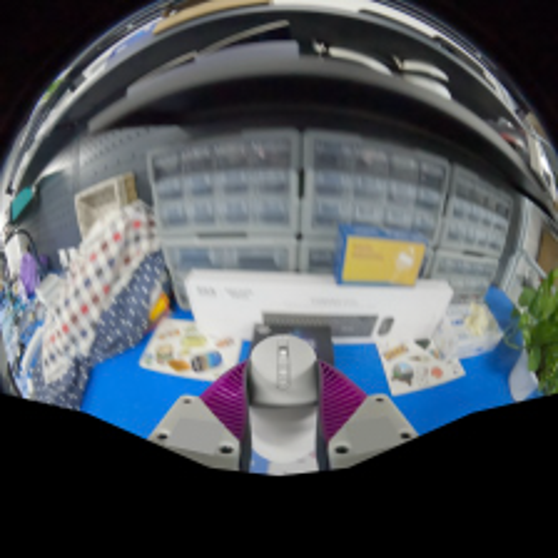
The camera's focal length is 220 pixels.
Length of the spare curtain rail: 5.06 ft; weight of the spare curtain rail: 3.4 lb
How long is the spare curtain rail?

5.06 ft

What's the distance from my viewpoint to the checked cloth @ 95,295, in cm? A rough figure will do.

32

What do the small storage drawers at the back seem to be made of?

Clear plastic

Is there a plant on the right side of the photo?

Yes, there is a leafy green plant on the right.

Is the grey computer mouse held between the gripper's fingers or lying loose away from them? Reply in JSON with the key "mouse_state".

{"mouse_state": "held between the gripper's fingers"}

